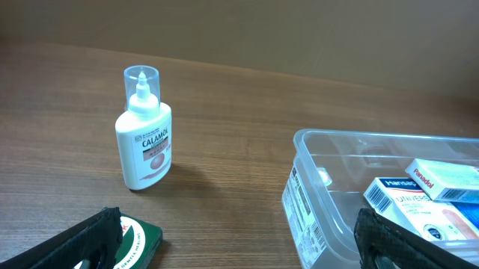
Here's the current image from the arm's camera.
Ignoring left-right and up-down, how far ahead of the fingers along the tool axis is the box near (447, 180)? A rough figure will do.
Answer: 153 millimeters
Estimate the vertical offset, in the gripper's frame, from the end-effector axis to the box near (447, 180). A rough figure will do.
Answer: 95 millimeters down
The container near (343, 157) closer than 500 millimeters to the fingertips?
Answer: Yes
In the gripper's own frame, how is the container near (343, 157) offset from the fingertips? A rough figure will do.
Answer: 121 millimeters right / 76 millimeters down / 173 millimeters forward
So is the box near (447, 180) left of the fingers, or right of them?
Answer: Right
